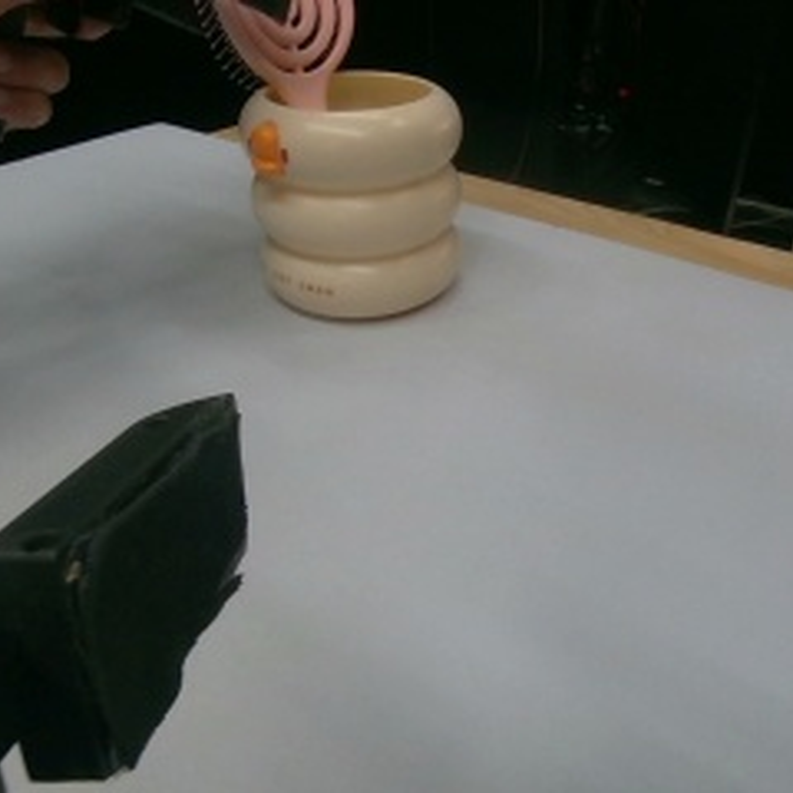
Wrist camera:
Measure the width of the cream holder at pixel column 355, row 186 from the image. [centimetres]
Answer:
9.5 cm
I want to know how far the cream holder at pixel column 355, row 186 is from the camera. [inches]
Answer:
12.3 in
